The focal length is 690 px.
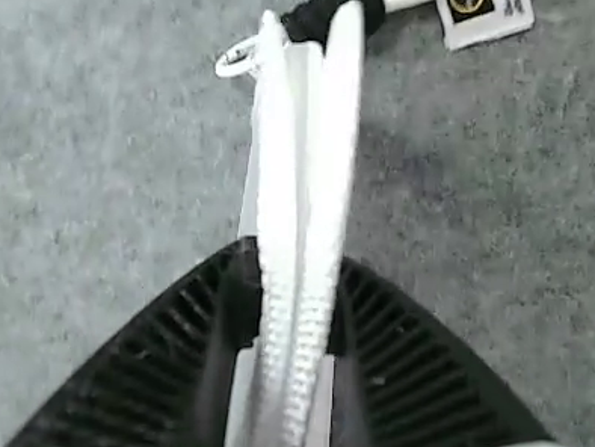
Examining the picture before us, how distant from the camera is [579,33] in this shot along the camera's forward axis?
0.190 meters

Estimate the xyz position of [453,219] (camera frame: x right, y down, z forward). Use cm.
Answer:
(4.5, -0.1, 19.8)

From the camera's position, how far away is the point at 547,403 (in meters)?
0.202

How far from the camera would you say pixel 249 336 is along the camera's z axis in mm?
119

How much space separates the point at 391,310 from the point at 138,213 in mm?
114

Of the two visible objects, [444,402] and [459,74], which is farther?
[459,74]

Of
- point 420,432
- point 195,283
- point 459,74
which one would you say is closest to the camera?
point 420,432

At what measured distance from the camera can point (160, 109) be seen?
0.200 meters

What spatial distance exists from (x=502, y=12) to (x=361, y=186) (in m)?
0.064

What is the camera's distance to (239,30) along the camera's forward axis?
0.197 metres

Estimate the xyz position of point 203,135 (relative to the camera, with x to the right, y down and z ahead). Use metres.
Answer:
(-0.028, -0.026, 0.200)

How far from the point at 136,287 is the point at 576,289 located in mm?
127

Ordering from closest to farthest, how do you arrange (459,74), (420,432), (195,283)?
(420,432), (195,283), (459,74)

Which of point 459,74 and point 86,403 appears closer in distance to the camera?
point 86,403

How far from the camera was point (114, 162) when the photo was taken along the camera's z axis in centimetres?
20.3

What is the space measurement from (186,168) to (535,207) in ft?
0.334

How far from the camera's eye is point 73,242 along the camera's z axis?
0.206 metres

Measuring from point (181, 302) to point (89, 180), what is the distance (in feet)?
0.338

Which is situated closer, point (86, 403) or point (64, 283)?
point (86, 403)

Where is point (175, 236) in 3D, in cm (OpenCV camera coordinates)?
(-3.6, 0.4, 20.4)

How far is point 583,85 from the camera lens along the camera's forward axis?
0.191 m

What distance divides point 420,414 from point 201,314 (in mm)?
39

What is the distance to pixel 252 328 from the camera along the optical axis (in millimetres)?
119
